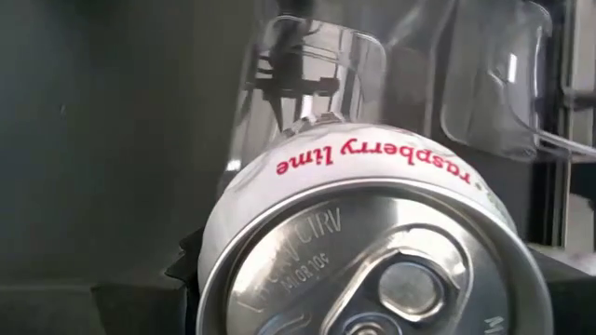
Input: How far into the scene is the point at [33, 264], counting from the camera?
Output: Its depth is about 27.4cm.
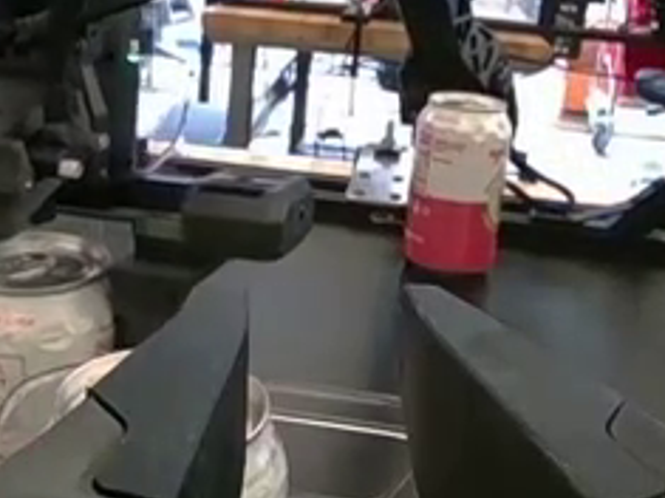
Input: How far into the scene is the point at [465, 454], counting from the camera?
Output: Its depth is about 8.5cm.
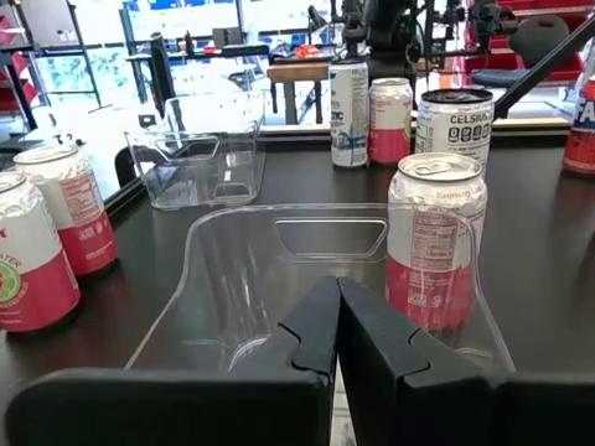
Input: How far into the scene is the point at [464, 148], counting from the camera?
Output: Its depth is about 32.3cm.
